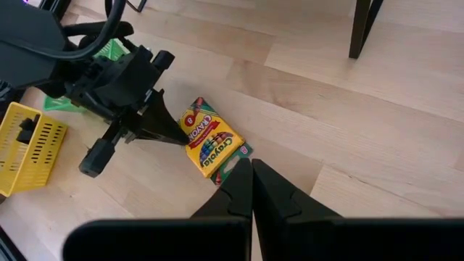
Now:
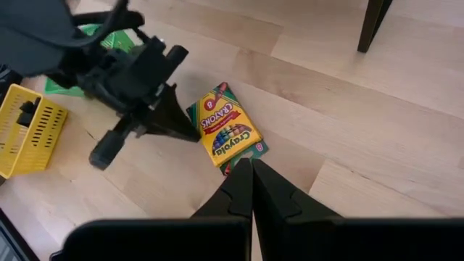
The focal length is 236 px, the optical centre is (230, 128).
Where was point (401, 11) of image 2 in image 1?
[389, 18]
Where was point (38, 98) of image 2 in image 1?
[38, 115]
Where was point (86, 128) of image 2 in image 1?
[85, 143]
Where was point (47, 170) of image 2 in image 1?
[47, 187]
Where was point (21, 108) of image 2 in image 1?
[20, 125]
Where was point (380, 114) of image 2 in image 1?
[374, 119]
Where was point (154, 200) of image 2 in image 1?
[154, 212]
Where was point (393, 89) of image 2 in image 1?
[385, 93]
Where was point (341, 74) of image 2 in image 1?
[334, 80]
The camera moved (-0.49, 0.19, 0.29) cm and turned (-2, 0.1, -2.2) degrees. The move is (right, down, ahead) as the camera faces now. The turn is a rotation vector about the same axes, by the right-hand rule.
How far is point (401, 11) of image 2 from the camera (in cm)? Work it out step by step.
Match in image 1: (389, 18)
Lens distortion: small
Corrected for the turn = (389, 18) rotated by (2, -0.1, 2.2) degrees = (395, 14)
Disparity in x = 395 - 401 = -6 px, too small to triangulate
Depth ≈ 27.5 cm
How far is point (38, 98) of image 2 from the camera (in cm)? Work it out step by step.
Match in image 1: (38, 115)
Lens distortion: small
Corrected for the turn = (38, 115) rotated by (2, -0.1, 2.2) degrees = (38, 99)
Disparity in y = 99 - 98 = 1 px, too small to triangulate
Depth ≈ 42.8 cm
